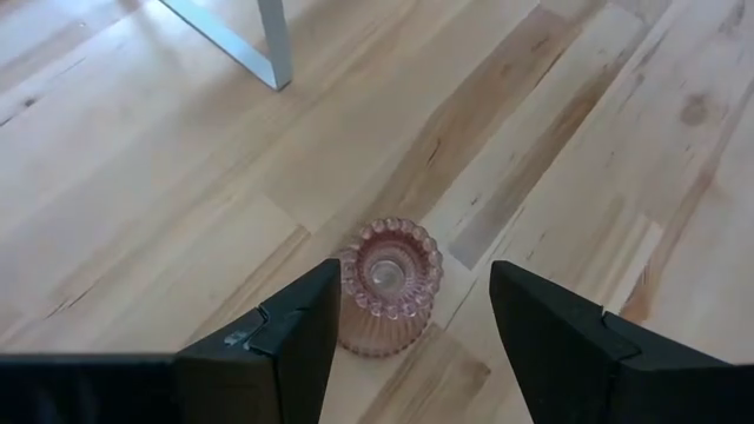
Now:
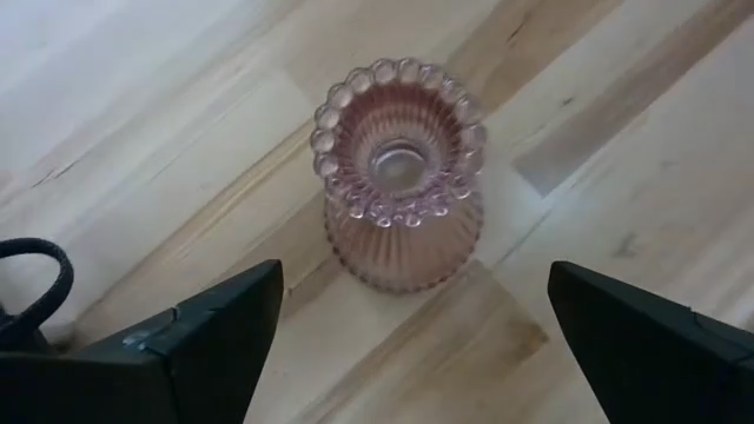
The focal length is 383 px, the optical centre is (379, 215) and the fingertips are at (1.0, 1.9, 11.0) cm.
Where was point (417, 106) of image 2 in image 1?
[398, 240]
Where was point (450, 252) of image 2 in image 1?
[419, 323]
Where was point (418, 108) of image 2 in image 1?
[398, 241]
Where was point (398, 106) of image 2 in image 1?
[387, 241]
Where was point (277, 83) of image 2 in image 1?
[261, 205]
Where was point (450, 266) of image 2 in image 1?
[418, 332]
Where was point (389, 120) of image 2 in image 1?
[382, 250]
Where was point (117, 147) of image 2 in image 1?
[126, 272]
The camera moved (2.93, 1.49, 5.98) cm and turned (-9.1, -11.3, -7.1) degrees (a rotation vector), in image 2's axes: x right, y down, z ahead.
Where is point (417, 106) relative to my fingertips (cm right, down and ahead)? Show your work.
Same point in image 1: (398, 240)
Lens distortion: small
Corrected for the turn = (398, 240) rotated by (9.1, 11.3, 7.1) degrees = (476, 186)
Shift in y = 186 − 106 = 80 px
Pixels from centre = 186 − 215 = -29 px
Depth = (focal length × move down − pixels from centre × move ahead) / shift = (383 × 1.49 − (-29) × 5.98) / 80 = (570.67 − (-173.42)) / 80 = 744.09 / 80 = 9.3 cm
Right of the camera = (x − centre x) × depth / focal length = (417 − 379) × 9.3 / 383 = 0.9 cm
Down from the camera = (y − centre y) × depth / focal length = (106 − 215) × 9.3 / 383 = -2.6 cm
Offset = (right, down, depth) − fingertips = (0.9, -2.6, 9.3) − (1.0, 1.9, 11.0) = (-0.1, -4.5, -1.7) cm
If I closed now, would that point be between the fingertips? no
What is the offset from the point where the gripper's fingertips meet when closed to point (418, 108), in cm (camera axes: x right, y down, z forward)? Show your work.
Same point in image 1: (398, 241)
Lens distortion: small
Corrected for the turn = (398, 241) rotated by (9.1, 11.3, 7.1) degrees = (476, 187)
Shift in y = 187 − 108 = 79 px
Pixels from centre = 187 − 215 = -28 px
Depth = (focal length × move down − pixels from centre × move ahead) / shift = (383 × 1.49 − (-28) × 5.98) / 79 = (570.67 − (-167.44)) / 79 = 738.11 / 79 = 9.3 cm
Right of the camera = (x − centre x) × depth / focal length = (418 − 379) × 9.3 / 383 = 0.9 cm
Down from the camera = (y − centre y) × depth / focal length = (108 − 215) × 9.3 / 383 = -2.6 cm
Offset = (right, down, depth) − fingertips = (0.9, -2.6, 9.3) − (1.0, 1.9, 11.0) = (-0.1, -4.5, -1.7) cm
If I closed now, would that point be between the fingertips? no
